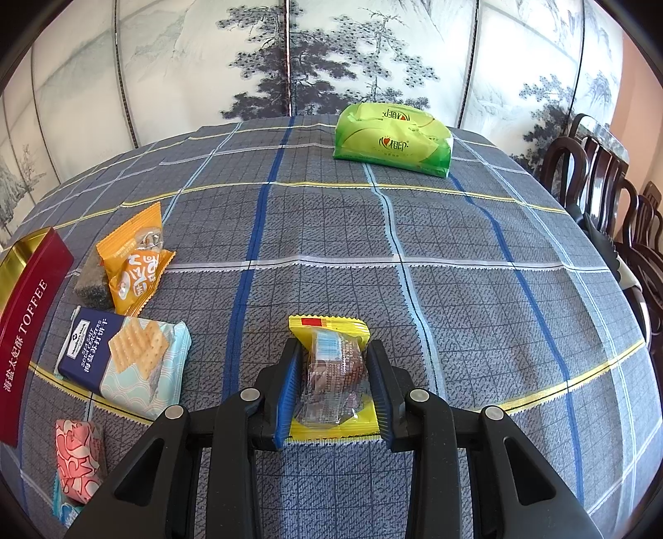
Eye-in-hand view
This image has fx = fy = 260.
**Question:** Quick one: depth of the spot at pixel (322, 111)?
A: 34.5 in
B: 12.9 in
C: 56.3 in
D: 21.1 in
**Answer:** D

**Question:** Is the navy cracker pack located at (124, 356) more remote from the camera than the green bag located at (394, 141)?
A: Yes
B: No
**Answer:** B

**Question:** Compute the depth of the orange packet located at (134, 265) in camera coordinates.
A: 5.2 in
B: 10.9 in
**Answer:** A

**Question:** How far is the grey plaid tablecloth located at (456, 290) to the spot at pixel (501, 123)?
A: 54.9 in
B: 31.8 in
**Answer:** B

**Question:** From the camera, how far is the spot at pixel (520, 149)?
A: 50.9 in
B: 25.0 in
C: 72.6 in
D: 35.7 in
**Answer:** B

